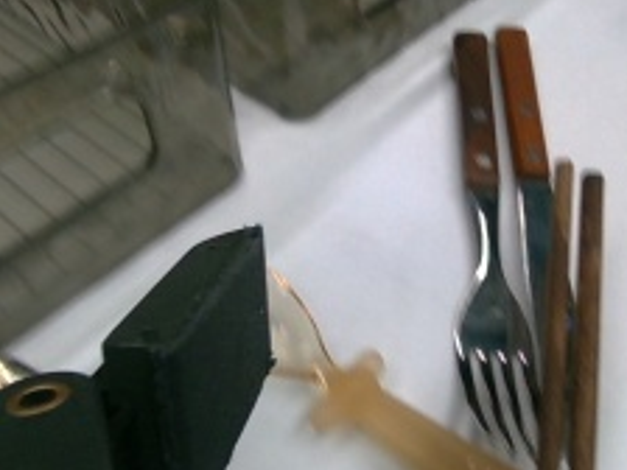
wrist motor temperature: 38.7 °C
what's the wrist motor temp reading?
38.7 °C
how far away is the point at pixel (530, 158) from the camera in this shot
0.224 meters
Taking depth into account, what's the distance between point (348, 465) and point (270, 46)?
0.149 meters
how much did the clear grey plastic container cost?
Can't tell from a photo.
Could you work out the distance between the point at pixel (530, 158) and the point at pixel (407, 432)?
0.120 meters
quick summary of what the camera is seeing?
A black gripper finger over a white surface with a wooden-handled fork, other utensils, two thin wooden sticks and clear grey plastic containers.
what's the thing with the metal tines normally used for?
It's normally used for picking up food and eating it.
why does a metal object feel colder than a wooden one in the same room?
Metal conducts heat away from your skin faster than wood does.
